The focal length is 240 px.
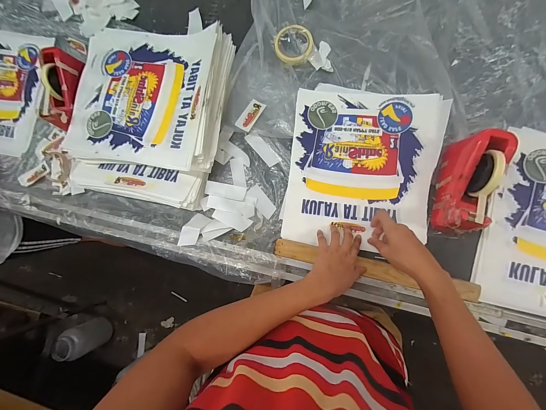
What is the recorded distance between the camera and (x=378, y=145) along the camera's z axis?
57.4 centimetres

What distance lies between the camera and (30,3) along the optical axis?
2.323ft

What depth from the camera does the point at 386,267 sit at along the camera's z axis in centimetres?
51.5

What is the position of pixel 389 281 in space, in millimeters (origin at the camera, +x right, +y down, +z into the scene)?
(249, 163, 511)

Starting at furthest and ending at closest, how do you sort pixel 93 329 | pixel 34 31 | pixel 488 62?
pixel 93 329
pixel 34 31
pixel 488 62

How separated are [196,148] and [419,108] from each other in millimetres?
522

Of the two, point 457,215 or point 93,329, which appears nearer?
point 457,215

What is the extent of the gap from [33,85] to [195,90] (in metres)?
0.562

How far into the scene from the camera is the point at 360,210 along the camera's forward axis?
1.857 feet

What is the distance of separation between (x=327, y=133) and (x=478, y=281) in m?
0.469

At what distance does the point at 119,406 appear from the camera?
0.853 ft

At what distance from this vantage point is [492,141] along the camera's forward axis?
45.7 centimetres

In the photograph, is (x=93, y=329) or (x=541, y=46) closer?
(x=541, y=46)

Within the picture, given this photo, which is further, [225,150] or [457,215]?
[225,150]

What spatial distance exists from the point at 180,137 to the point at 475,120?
2.252 ft

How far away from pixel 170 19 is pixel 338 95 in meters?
0.532

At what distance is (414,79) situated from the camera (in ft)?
1.879

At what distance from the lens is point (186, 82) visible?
58.2cm

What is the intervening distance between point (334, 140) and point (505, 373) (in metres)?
0.495

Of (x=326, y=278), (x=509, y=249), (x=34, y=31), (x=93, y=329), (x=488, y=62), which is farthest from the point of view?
(x=93, y=329)

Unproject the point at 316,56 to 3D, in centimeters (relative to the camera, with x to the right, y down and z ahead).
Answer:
(10.9, -37.6, 60.7)

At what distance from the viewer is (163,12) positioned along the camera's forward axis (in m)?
0.695

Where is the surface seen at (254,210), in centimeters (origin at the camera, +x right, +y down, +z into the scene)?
(-4.6, 1.4, 59.2)
